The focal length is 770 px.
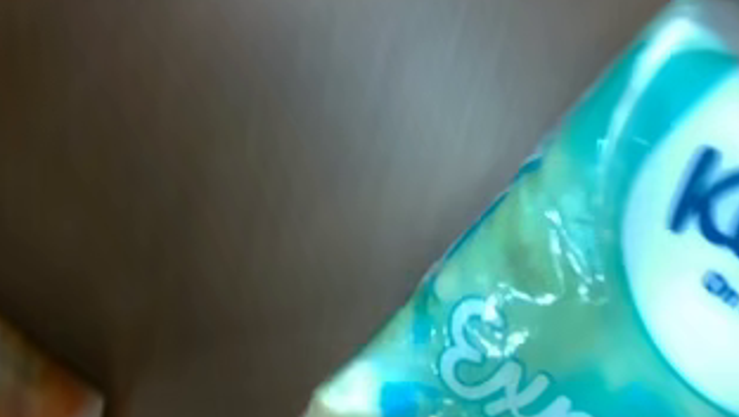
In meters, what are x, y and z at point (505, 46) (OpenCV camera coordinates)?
(0.019, -0.022, 0.105)

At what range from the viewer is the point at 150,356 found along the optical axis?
0.536ft

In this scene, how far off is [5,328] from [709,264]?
161mm

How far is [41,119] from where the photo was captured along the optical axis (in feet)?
0.542

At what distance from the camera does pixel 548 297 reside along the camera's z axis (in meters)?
0.078

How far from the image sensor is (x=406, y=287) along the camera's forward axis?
0.404ft

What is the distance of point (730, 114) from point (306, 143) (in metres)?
0.076

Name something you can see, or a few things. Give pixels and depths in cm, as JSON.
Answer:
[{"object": "tissue pack", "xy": [709, 328], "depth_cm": 6.9}]

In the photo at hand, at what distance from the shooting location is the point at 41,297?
0.180 m

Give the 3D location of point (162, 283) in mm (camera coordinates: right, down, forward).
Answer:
(-39, 15, 156)

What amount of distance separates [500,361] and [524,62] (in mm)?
43

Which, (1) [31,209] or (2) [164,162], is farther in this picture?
(1) [31,209]

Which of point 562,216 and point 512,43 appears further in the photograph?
point 512,43

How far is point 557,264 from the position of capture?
77 mm

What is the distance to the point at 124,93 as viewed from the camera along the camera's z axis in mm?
150

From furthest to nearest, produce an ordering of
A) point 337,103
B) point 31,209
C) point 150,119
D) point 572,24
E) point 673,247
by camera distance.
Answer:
point 31,209
point 150,119
point 337,103
point 572,24
point 673,247

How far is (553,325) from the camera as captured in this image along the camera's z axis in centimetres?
7.9

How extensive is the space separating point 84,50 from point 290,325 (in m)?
0.063
